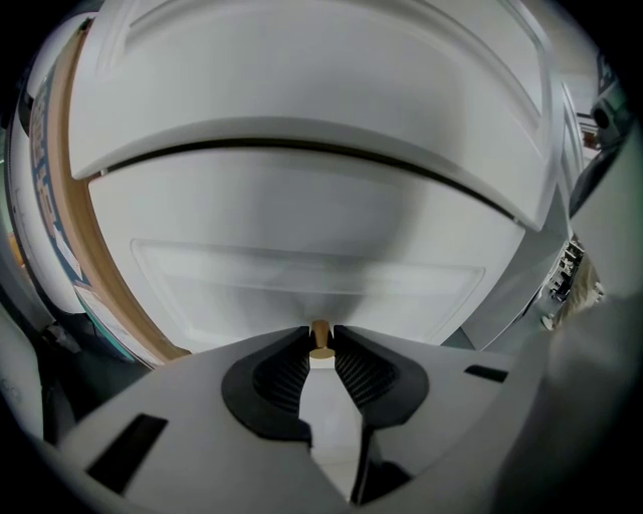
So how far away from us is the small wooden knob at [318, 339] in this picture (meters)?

0.108 m.

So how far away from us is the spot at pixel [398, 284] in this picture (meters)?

0.094 m.

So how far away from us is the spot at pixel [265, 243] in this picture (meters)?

0.071 m.

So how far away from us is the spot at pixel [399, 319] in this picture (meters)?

0.117 m.

